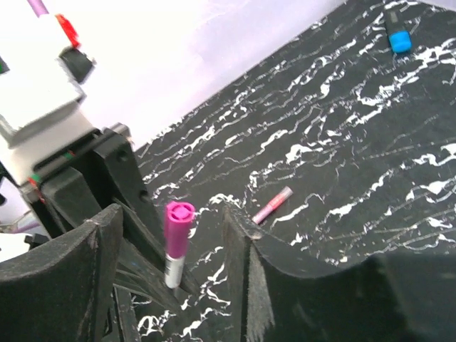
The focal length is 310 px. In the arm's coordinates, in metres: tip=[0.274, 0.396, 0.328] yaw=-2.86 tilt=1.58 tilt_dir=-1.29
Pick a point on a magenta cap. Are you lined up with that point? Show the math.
Magenta cap: pixel (179, 209)
Spot straight below the gripper: (303, 341)
Gap right in the picture ≈ 0.007 m, ignoring height (the point only appears left of the landing spot because of the viewpoint)
Gap up in the picture ≈ -0.004 m
Picture right, in the arm's axes = (cos(yaw), sin(yaw)) = (cos(-2.86), sin(-2.86)) = (-0.961, -0.278)
Picture up, in the arm's axes = (-sin(yaw), cos(yaw)) = (0.278, -0.961)
Move = gap right · picture right + gap up · picture up = 0.007 · (-0.961, -0.278) + (-0.004) · (0.278, -0.961) = (-0.008, 0.002) m
Goal = tip + move = (0.274, 0.396) + (-0.008, 0.002) = (0.266, 0.398) m
Distance to move = √((-0.008)² + 0.002²) = 0.008 m
Lined up (within 0.02 m)? 0.008 < 0.02, so yes
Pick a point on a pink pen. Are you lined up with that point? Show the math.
Pink pen: pixel (286, 192)
Spot straight below the gripper: (303, 341)
Gap right in the picture ≈ 0.027 m, ignoring height (the point only appears left of the landing spot because of the viewpoint)
Gap up in the picture ≈ 0.196 m
Picture right, in the arm's axes = (cos(yaw), sin(yaw)) = (cos(-2.86), sin(-2.86)) = (-0.961, -0.278)
Picture up, in the arm's axes = (-sin(yaw), cos(yaw)) = (0.278, -0.961)
Move = gap right · picture right + gap up · picture up = 0.027 · (-0.961, -0.278) + 0.196 · (0.278, -0.961) = (0.029, -0.196) m
Goal = tip + move = (0.274, 0.396) + (0.029, -0.196) = (0.303, 0.200) m
Distance to move = √(0.029² + (-0.196)²) = 0.198 m
Lined up (within 0.02 m)? 0.198 ≥ 0.02, so no
